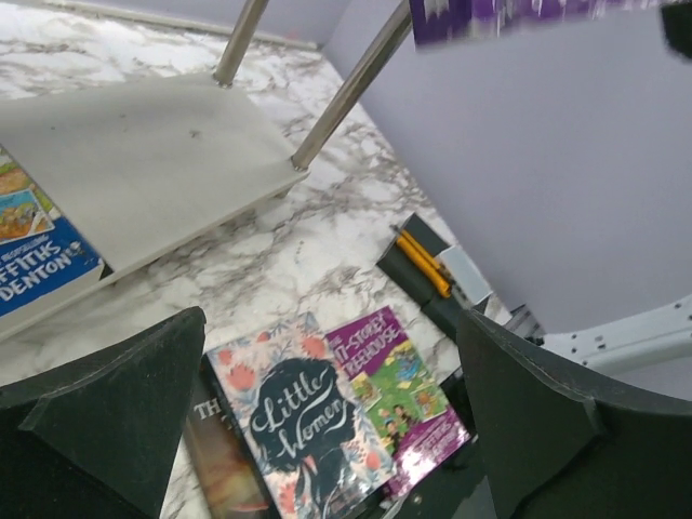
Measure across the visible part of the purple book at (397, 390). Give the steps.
True size ≈ 19.8 cm
Opposite edges: (364, 317), (432, 469)
Apparent size = √((432 - 364)² + (469 - 317)²) = 167 px
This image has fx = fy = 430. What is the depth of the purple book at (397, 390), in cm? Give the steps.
Distance from the camera = focal length · true size / apparent size = 430 · 19.8 / 167 = 51.0 cm
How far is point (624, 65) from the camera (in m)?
0.648
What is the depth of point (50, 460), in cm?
7.2
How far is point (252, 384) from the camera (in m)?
0.419
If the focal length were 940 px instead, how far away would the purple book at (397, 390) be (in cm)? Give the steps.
Distance from the camera = focal length · true size / apparent size = 940 · 19.8 / 167 = 111.4 cm
